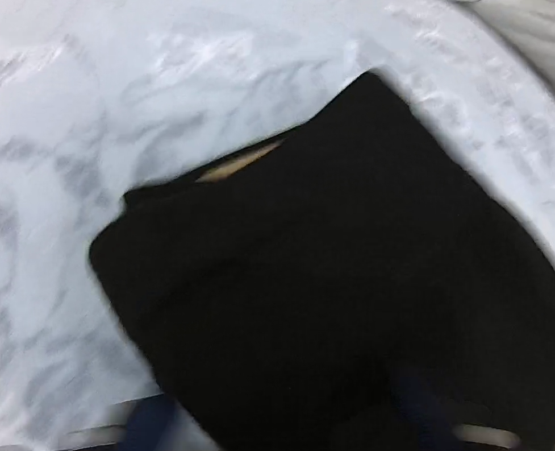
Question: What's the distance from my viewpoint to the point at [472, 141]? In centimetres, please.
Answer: Around 24 cm.

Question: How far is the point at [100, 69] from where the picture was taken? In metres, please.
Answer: Depth: 0.16 m.

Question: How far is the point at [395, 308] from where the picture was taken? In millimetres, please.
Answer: Around 127 mm.

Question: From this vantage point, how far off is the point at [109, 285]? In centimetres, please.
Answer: Its depth is about 11 cm.

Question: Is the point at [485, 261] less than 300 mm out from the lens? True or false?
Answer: true

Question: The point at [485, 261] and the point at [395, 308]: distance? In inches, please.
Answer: 3 in

